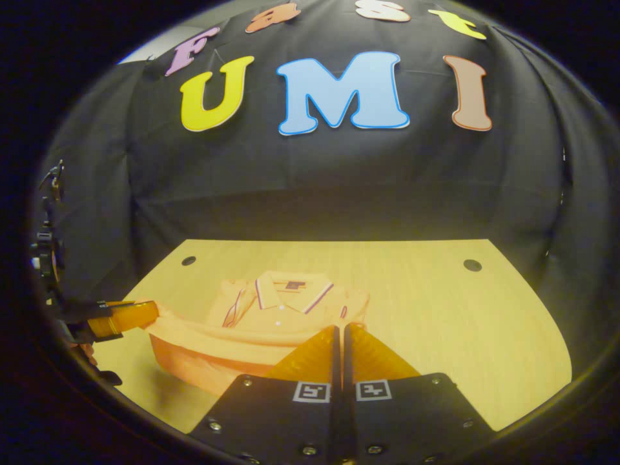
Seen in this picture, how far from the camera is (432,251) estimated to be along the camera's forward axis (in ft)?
1.610

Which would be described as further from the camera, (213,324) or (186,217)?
(186,217)

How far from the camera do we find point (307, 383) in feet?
0.216

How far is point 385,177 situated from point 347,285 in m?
0.331

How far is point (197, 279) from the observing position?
1.602ft

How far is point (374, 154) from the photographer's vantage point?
0.486 m

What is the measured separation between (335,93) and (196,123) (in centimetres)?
46.4

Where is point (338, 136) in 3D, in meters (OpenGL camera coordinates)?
(0.067, 0.287, -0.485)

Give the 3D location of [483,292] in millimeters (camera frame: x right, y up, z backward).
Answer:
(373, -149, -313)

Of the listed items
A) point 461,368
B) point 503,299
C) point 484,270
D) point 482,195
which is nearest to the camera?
point 461,368

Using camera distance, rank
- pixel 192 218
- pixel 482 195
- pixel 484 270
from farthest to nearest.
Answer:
1. pixel 192 218
2. pixel 482 195
3. pixel 484 270

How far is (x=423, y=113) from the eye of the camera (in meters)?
0.393

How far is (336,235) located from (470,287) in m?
0.407

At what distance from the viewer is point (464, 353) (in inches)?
8.14

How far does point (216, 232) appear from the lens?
703 millimetres

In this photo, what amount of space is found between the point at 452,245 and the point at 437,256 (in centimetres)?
8.9

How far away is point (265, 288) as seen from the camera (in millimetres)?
439

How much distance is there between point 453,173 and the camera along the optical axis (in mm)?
450

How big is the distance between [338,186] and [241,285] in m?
0.382

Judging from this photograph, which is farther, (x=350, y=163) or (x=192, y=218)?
(x=192, y=218)

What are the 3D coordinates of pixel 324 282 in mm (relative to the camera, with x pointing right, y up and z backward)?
(29, -122, -430)

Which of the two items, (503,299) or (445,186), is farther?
(445,186)

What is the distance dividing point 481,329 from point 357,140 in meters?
0.568
